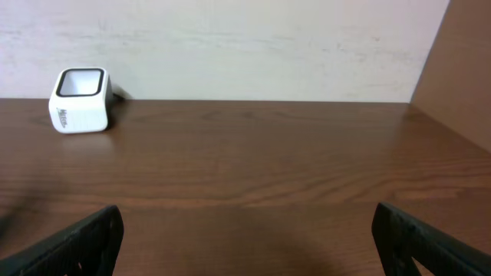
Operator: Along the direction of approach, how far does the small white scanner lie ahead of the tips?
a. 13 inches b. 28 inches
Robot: a
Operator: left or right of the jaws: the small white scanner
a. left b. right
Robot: a
